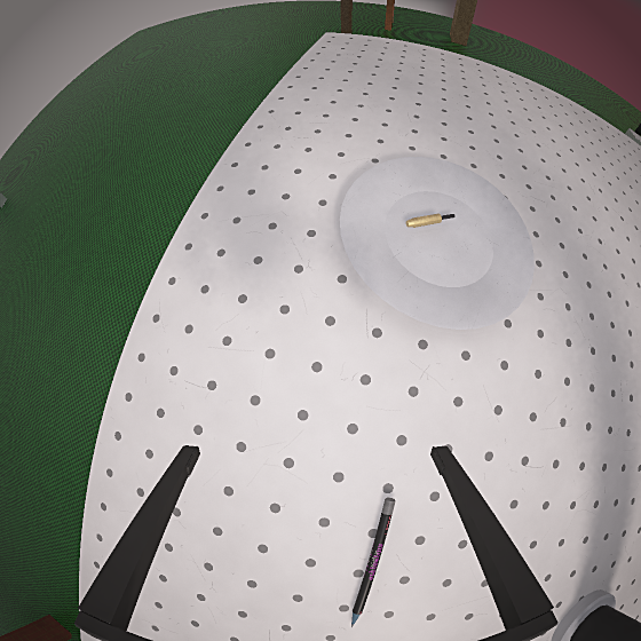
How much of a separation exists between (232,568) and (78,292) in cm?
133.0

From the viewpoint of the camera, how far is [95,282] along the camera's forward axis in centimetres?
102.7

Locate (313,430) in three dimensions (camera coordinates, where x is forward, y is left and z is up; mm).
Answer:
(219, 6, -84)

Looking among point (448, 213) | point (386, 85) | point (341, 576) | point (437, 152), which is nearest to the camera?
point (341, 576)

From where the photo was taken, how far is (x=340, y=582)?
17.7 cm

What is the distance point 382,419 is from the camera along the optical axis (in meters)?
0.220

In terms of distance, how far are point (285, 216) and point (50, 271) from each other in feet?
5.047

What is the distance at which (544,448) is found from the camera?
0.200 m

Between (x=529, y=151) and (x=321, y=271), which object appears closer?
(x=321, y=271)

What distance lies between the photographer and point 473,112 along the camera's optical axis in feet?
1.119

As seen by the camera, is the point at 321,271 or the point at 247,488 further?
the point at 321,271

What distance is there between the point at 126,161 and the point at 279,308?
1.695m

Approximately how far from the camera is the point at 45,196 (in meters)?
1.289

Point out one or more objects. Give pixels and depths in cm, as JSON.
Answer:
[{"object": "pen", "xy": [373, 558], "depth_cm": 17.7}, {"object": "plate", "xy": [443, 256], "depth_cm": 25.7}, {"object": "plug", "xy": [427, 220], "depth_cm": 26.0}]

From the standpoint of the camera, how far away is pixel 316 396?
0.228m

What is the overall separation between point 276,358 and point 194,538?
174 mm

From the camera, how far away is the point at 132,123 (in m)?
1.422

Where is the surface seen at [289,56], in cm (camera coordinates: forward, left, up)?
(156.4, 22.4, 187.4)
